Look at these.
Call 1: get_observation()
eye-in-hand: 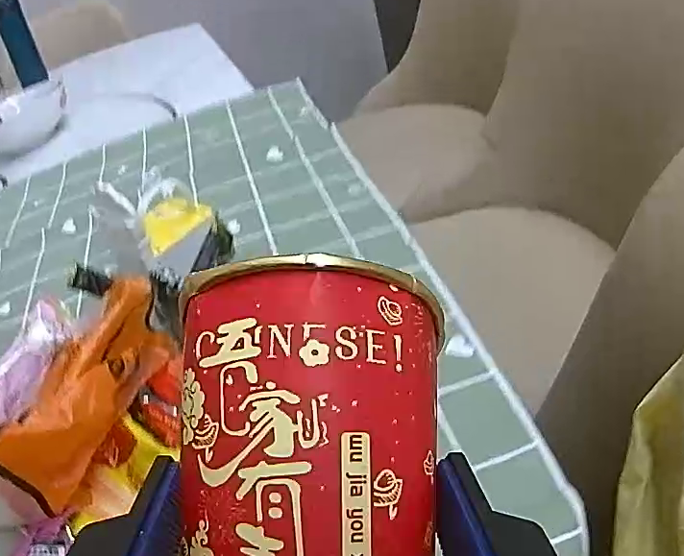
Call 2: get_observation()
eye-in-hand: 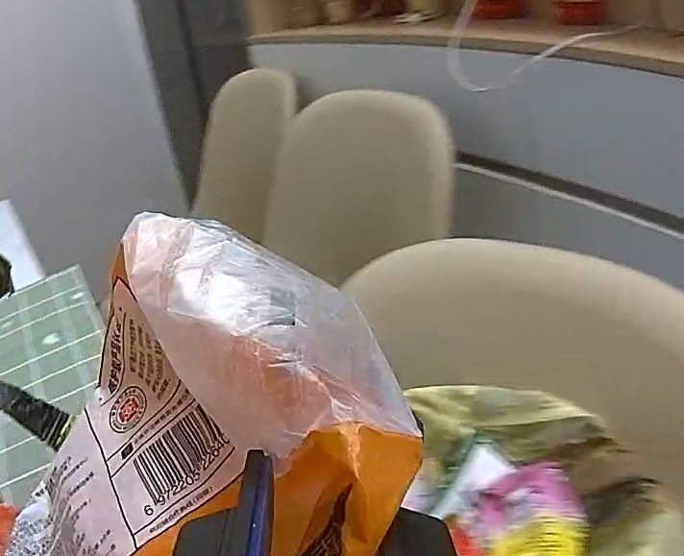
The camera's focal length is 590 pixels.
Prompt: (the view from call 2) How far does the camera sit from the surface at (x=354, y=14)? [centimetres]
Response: 129

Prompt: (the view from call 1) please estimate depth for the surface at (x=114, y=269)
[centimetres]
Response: 43

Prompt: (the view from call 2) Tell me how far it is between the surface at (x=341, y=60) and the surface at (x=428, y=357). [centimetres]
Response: 85

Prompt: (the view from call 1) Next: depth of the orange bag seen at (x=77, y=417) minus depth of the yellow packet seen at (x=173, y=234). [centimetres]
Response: -17

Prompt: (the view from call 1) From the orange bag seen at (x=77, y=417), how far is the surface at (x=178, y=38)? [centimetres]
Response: 100

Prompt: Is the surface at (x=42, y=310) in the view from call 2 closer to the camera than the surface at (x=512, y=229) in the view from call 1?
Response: yes

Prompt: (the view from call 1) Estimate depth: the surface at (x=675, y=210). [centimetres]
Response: 31

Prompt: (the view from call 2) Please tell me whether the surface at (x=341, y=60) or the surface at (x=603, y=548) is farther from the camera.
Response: surface at (x=341, y=60)

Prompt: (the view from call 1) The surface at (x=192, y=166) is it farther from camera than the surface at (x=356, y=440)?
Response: yes

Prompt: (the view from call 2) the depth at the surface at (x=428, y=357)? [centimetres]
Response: 42

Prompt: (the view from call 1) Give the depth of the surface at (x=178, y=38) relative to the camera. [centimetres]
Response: 106

